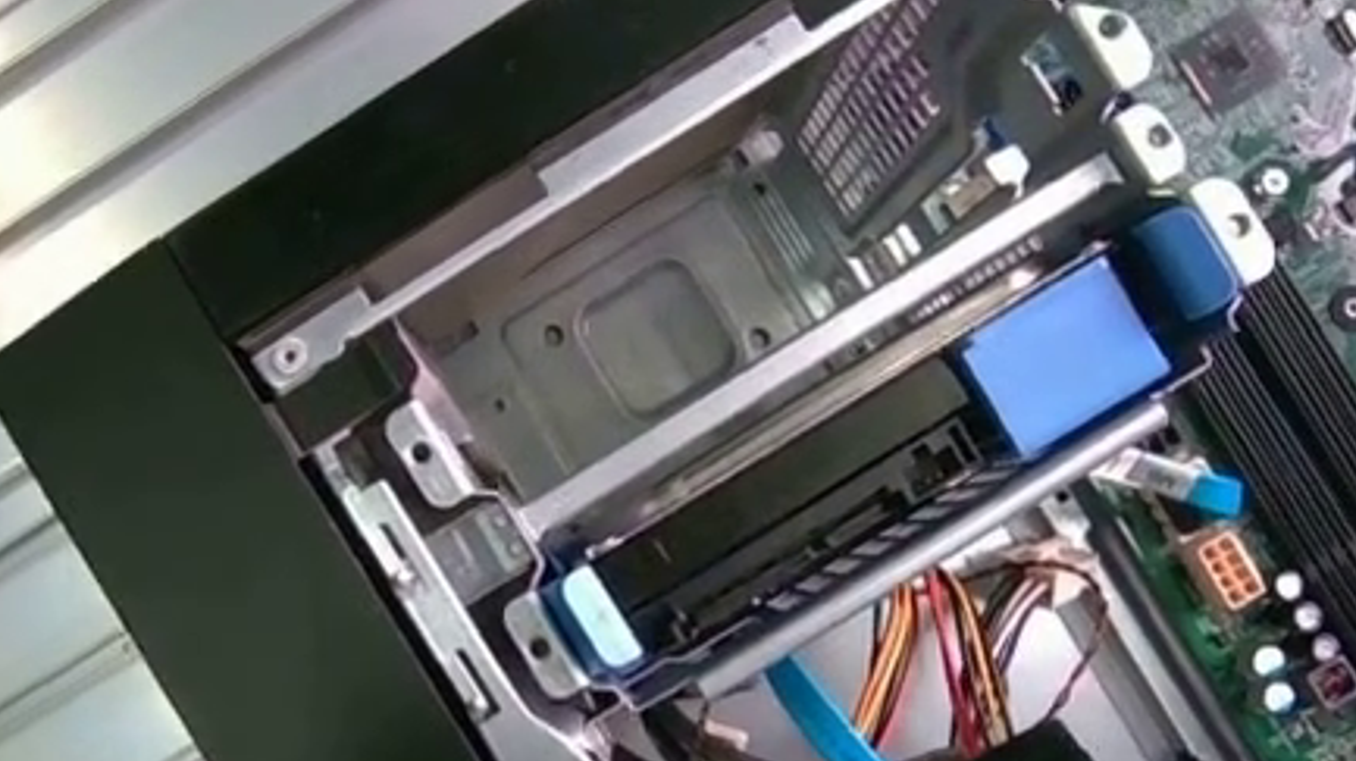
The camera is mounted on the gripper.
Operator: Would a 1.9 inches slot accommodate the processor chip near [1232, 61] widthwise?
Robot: Yep
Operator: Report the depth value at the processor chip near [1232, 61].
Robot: The camera is 12.6 inches from the processor chip near [1232, 61].
